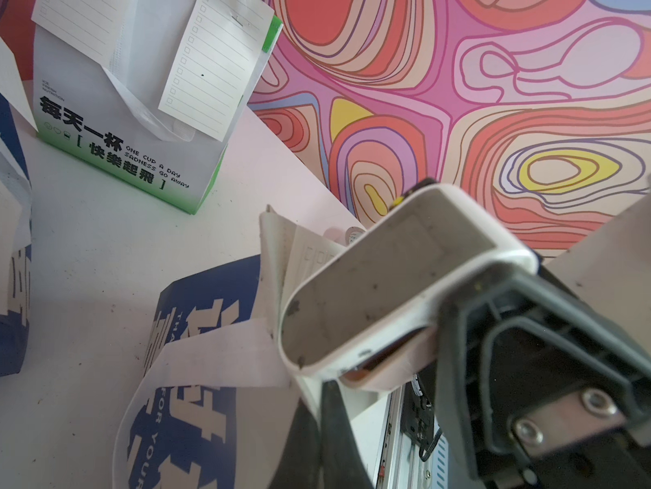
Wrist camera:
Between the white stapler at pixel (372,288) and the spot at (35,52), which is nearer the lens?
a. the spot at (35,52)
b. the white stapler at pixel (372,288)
b.

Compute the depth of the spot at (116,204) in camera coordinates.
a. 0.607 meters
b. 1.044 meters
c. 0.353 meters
c.

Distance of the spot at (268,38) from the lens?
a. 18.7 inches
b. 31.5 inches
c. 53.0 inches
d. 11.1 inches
d.

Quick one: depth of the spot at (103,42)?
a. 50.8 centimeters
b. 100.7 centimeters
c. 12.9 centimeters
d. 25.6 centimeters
d.

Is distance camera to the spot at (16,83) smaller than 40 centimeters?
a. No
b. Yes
b.

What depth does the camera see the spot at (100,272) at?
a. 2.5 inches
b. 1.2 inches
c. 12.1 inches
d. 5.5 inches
c.

